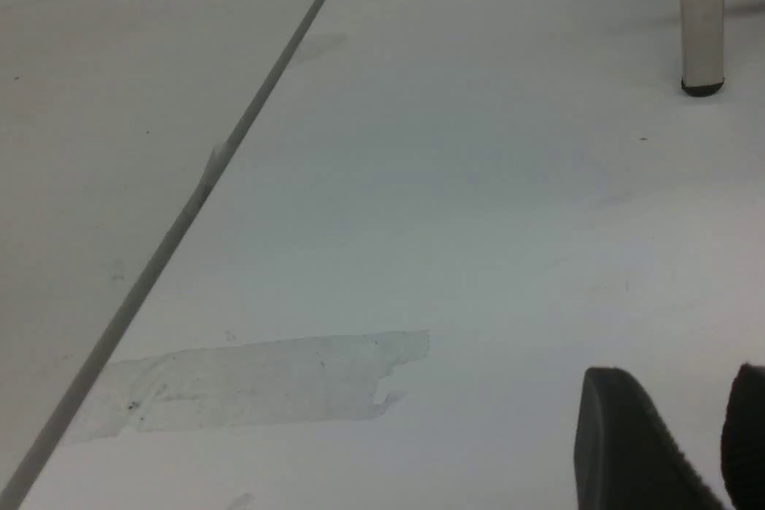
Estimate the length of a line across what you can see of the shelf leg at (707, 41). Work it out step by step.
Real size ≈ 2.2 cm
Opposite edges: (681, 41), (723, 41)
Size in the image = 723 - 681 = 42 px
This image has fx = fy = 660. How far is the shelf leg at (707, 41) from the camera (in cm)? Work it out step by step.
Distance from the camera = focal length * real size / size in the image = 660 * 2.2 / 42 = 34.6 cm
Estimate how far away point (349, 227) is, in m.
0.38
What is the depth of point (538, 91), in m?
0.43
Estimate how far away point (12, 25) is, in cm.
84.4
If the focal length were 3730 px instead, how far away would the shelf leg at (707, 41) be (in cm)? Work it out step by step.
Distance from the camera = focal length * real size / size in the image = 3730 * 2.2 / 42 = 195.4 cm
